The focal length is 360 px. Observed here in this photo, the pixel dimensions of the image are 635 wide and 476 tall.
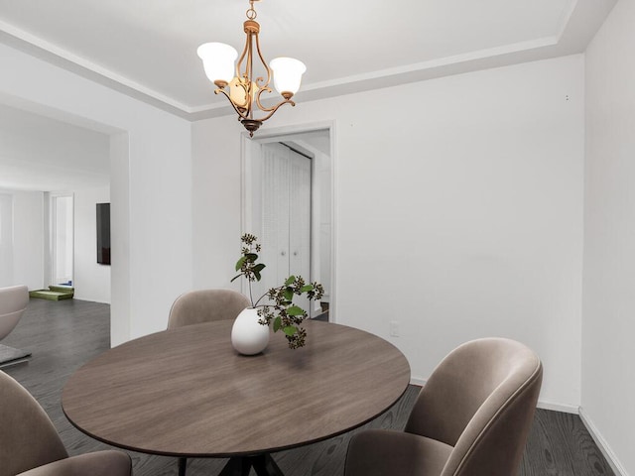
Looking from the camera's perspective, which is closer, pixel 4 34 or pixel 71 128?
pixel 4 34

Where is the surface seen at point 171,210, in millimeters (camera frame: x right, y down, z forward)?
(-1486, -277, 3639)

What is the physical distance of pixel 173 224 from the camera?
12.0 ft

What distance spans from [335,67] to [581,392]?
2.84m

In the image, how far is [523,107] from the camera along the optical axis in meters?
2.52

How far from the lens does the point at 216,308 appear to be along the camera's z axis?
2.24 metres

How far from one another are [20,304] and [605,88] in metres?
5.01

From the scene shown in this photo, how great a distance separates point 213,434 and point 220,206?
304 cm

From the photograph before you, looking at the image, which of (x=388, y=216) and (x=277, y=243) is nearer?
(x=388, y=216)

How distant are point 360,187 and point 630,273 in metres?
1.83

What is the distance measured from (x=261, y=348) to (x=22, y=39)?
247cm

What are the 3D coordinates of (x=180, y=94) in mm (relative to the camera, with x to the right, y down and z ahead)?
(-1247, -1301, 3252)

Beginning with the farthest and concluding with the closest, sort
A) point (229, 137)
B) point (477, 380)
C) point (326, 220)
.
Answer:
point (326, 220), point (229, 137), point (477, 380)

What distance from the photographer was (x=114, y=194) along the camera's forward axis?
128 inches

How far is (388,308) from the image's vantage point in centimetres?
292

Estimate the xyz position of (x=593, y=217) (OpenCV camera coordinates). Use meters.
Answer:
(1.69, -0.12, 2.19)

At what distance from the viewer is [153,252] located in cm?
345

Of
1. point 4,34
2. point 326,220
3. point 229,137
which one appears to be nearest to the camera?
point 4,34

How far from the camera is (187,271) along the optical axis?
3822mm

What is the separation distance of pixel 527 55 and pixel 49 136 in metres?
4.73

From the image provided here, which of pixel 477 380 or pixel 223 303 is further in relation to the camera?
pixel 223 303

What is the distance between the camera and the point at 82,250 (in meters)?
7.64

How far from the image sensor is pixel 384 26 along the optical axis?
2.18m
